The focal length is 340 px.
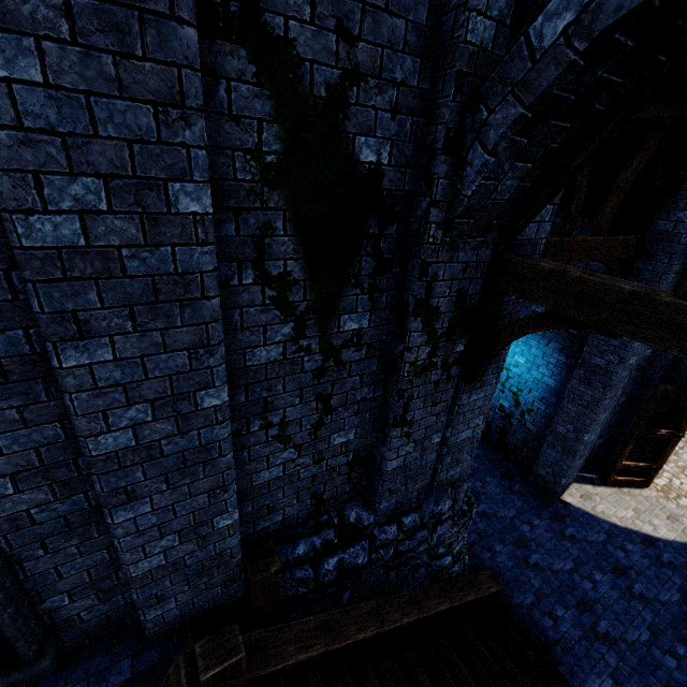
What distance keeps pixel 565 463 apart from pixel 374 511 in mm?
6623

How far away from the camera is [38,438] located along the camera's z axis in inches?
99.2

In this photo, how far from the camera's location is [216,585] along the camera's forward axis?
380 cm

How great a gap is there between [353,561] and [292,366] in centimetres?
311

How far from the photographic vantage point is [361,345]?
12.3 ft

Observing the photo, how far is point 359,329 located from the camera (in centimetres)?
362

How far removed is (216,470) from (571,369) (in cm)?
887

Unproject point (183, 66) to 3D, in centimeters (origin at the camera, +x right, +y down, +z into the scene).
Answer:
(-86, -148, 183)

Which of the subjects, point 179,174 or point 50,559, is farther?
point 50,559

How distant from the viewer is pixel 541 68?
2.29m

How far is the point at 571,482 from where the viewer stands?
9469mm

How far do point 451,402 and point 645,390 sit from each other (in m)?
8.34

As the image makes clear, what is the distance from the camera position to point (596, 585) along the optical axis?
7523 mm

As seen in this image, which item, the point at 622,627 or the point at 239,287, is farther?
the point at 622,627

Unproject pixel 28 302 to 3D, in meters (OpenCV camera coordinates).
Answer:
(-1.98, -0.26, 2.16)

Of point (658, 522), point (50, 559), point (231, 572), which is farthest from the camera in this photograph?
point (658, 522)

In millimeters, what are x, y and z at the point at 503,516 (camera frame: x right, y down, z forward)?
(4157, 4491, 8898)

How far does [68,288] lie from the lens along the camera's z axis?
1.99 m

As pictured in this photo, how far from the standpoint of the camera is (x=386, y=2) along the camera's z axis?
245cm

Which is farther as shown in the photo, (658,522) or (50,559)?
(658,522)

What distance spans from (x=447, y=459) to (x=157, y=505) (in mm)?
3950

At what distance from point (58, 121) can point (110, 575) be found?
3873 mm

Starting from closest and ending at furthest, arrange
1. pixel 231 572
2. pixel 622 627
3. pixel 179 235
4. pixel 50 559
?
pixel 179 235
pixel 50 559
pixel 231 572
pixel 622 627
